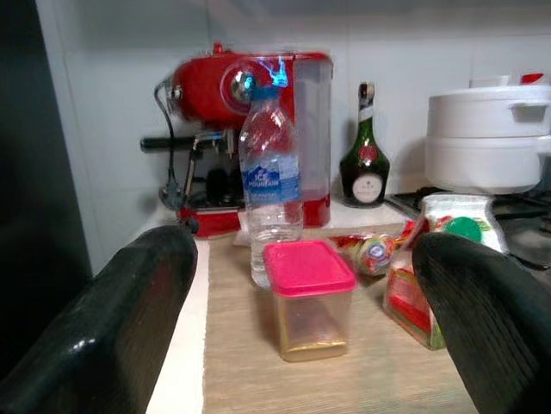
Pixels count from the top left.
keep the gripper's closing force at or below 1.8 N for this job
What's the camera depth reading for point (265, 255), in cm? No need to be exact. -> around 32 centimeters
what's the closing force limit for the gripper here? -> 1.8 N
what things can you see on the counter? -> coffee machine, bottles, lidded tub, food packets, white pots
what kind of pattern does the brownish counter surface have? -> a light wood grain look
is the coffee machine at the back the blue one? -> no, the coffee machine is red.
